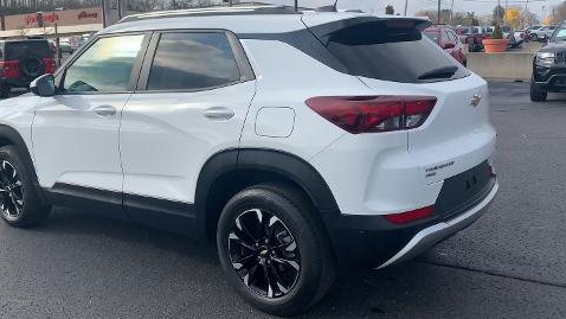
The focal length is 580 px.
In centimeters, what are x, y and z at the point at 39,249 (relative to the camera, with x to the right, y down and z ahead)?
(-199, 74, 462)

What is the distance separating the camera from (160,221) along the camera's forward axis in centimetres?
389

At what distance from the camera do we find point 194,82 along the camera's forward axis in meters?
3.70

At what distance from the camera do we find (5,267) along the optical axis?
4.26m

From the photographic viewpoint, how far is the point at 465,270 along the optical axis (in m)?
4.06

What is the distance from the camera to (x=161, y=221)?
3.89 m

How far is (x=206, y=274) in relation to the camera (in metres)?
4.07

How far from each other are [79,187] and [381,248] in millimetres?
2454

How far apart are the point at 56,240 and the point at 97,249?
51 cm

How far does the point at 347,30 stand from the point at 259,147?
86 centimetres

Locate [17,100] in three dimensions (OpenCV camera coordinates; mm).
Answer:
(-2341, -521, 4945)

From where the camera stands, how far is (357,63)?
324cm

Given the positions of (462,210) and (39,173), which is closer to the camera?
(462,210)

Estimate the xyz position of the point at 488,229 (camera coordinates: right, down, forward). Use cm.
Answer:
(167, 57, 485)

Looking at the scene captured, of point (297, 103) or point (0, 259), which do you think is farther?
point (0, 259)

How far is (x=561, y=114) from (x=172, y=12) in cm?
922

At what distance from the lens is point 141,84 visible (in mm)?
3969

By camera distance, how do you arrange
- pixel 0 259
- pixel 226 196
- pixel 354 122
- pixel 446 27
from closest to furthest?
pixel 354 122 < pixel 226 196 < pixel 0 259 < pixel 446 27

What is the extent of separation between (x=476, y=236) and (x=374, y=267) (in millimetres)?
1760

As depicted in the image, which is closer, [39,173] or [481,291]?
[481,291]

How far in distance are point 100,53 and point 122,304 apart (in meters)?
1.93

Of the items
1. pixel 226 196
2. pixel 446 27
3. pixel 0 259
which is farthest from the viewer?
pixel 446 27

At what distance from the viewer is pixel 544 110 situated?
38.5 feet
